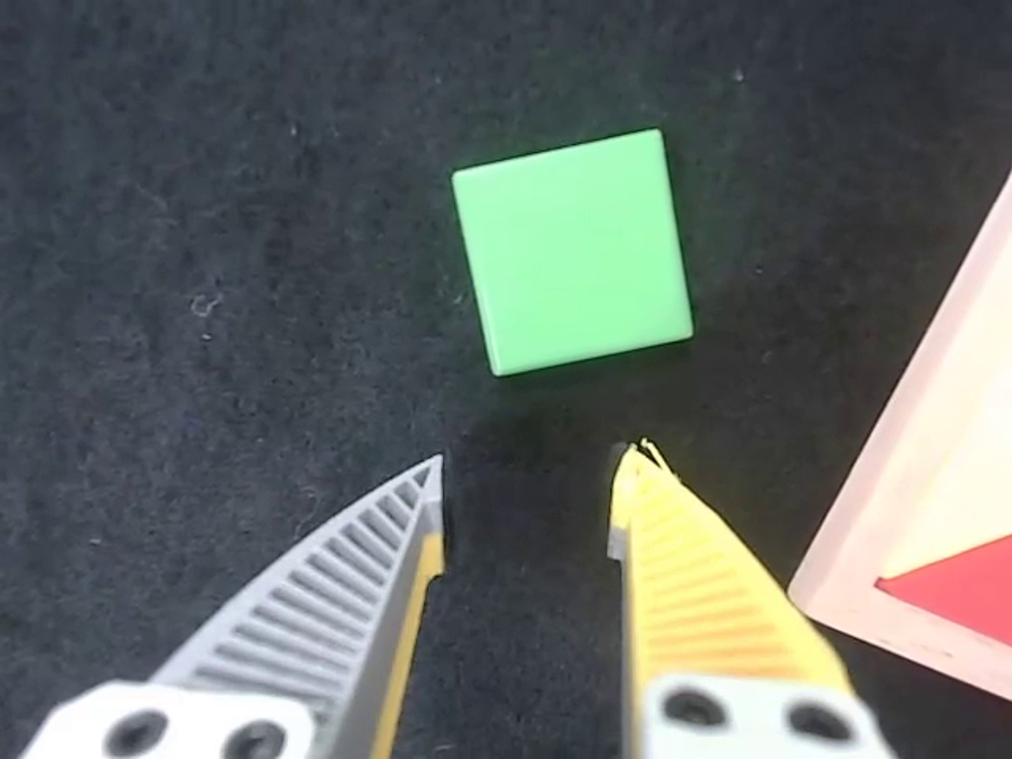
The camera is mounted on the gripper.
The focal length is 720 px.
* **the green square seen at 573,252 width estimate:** 0.035 metres
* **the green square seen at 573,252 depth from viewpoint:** 0.120 metres
